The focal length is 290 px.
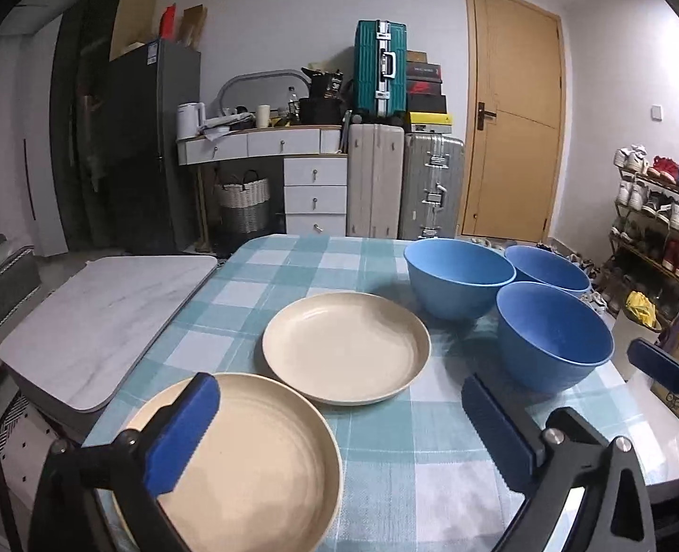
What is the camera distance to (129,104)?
1200 mm

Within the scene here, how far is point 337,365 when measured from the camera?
1.071 feet

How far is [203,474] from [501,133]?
241.8cm

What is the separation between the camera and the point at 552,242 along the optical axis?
2033mm

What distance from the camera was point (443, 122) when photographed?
1441mm

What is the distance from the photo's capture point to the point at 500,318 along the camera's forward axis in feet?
0.906

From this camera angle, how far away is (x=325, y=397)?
0.282 m

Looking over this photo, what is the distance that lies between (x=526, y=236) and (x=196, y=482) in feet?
8.792

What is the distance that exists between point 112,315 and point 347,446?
0.619 meters

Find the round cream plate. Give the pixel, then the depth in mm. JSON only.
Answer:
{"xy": [245, 486], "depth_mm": 182}

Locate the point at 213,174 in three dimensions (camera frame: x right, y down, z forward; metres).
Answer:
(-0.898, -0.733, 1.851)

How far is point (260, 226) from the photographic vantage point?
5.554ft

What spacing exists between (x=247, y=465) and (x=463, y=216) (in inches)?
88.30

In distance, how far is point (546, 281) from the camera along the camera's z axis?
44.8 cm

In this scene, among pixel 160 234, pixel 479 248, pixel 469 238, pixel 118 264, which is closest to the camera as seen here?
pixel 479 248

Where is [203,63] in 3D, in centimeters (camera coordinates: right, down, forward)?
(-98.5, -155.3, 151.4)

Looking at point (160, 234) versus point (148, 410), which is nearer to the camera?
point (148, 410)

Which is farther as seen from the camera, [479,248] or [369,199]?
[369,199]
